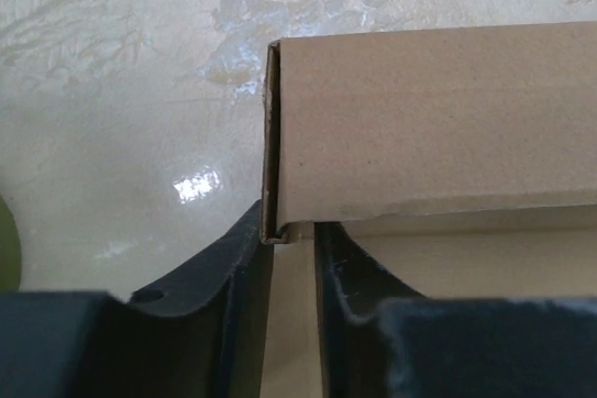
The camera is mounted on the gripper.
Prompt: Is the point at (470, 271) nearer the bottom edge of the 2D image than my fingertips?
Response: yes

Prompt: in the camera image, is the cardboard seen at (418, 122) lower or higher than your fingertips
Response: higher

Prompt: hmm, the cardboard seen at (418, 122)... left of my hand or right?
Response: right

